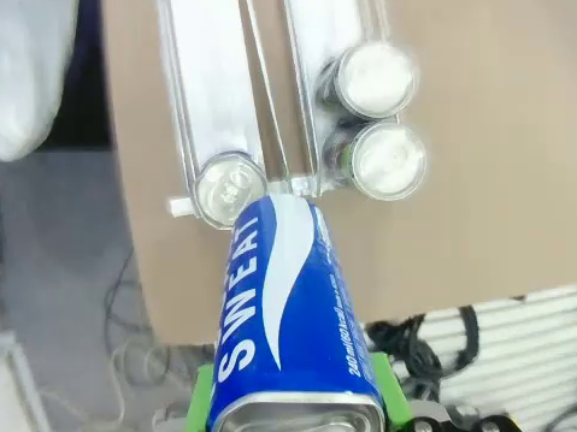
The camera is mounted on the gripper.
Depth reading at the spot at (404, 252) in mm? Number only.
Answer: 461
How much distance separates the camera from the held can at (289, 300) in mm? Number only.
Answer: 132
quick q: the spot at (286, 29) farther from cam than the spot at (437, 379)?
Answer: no
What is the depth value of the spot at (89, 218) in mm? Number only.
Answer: 1338
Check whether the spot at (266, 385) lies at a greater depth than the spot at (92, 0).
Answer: no
